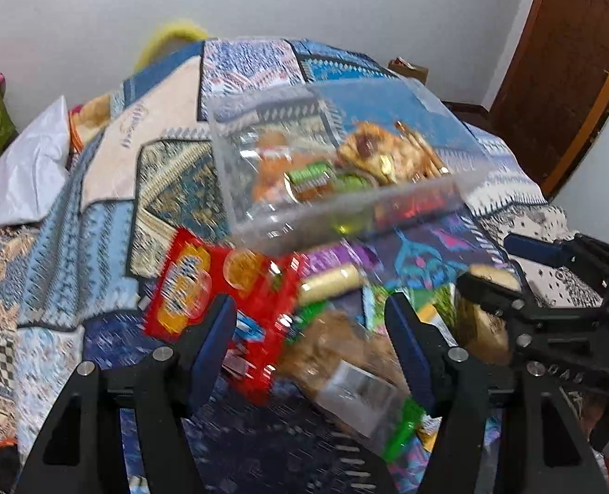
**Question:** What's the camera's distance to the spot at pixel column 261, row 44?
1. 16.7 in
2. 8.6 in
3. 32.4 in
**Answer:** 1. 16.7 in

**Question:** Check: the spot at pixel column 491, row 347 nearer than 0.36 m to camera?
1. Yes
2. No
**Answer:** 1. Yes

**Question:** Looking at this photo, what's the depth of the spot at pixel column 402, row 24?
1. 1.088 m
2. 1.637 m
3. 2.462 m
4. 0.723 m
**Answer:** 1. 1.088 m

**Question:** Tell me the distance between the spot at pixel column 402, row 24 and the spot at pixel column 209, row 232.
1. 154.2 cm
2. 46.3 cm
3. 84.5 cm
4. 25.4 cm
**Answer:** 1. 154.2 cm

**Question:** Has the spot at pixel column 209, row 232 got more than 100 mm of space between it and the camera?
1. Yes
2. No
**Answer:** 1. Yes

